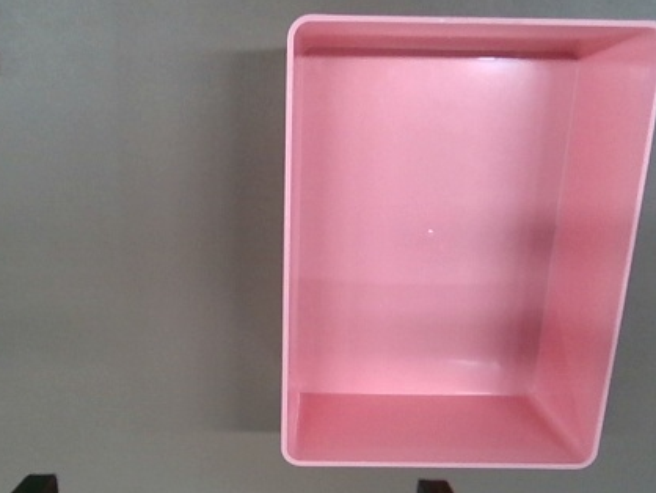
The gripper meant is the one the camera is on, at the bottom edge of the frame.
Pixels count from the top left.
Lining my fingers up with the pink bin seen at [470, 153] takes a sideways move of 16.8 centimetres right.
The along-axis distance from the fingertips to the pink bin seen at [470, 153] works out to 34.9 centimetres.
